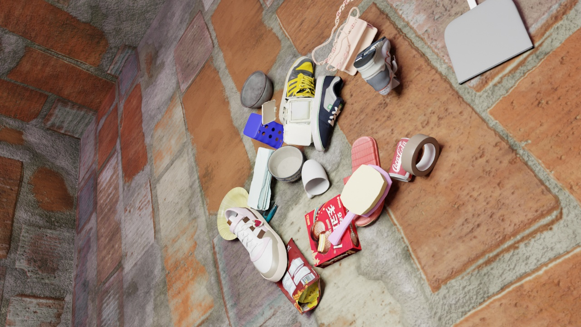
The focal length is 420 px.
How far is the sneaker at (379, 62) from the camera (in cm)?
110.9
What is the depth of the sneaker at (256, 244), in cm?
123.1
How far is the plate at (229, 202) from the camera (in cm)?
144.7
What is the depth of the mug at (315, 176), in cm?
121.0
